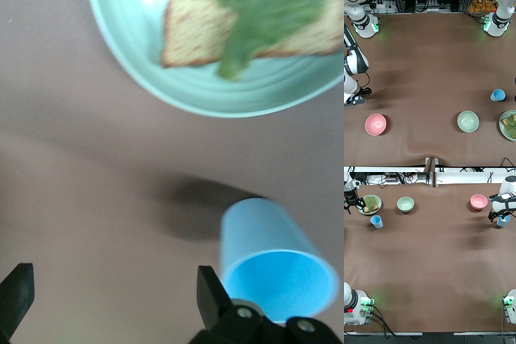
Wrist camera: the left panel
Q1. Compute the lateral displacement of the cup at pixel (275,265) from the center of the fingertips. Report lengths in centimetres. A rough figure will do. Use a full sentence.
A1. Measured sideways from the fingers, the position of the cup at pixel (275,265) is 14 cm right.

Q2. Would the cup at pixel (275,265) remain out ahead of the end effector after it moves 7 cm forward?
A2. Yes.

